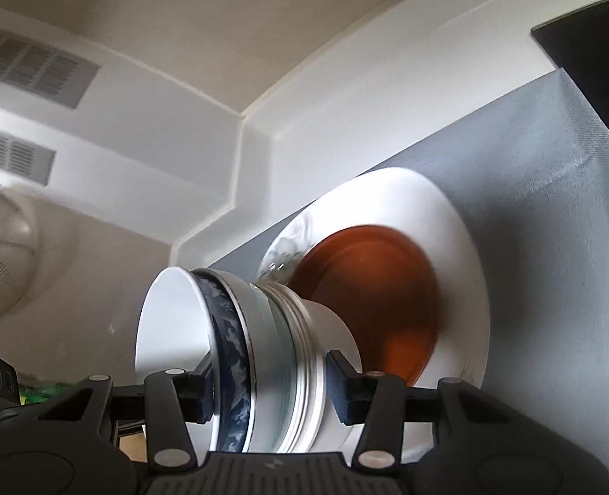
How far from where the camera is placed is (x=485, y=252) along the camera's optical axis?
210 millimetres

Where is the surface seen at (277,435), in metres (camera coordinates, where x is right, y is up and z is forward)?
(-0.010, -0.075, 0.125)

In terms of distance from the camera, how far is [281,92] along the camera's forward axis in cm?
41.9

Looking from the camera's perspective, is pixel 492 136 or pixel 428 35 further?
pixel 428 35

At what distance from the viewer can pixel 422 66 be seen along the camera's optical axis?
30.6cm

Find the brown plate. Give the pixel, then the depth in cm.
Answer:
[380,292], 25.4 cm

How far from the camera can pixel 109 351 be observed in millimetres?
389

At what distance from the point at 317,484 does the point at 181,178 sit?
1.259 ft

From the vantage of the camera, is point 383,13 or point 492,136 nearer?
point 492,136

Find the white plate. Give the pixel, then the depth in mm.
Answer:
(465, 259), 213 mm

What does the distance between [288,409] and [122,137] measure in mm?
346

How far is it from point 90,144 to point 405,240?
325 millimetres

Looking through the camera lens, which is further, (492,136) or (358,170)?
(358,170)

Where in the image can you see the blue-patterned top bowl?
(231, 344)

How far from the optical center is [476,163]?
9.07 inches

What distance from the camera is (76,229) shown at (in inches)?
15.67

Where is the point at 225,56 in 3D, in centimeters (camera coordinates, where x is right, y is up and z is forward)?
(-9.2, 23.8, 37.6)

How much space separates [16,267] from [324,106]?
16.93 inches

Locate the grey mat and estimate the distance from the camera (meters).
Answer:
(568, 217), 0.169 meters

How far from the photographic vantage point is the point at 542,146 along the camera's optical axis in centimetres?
19.1

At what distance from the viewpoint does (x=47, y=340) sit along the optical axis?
13.01 inches
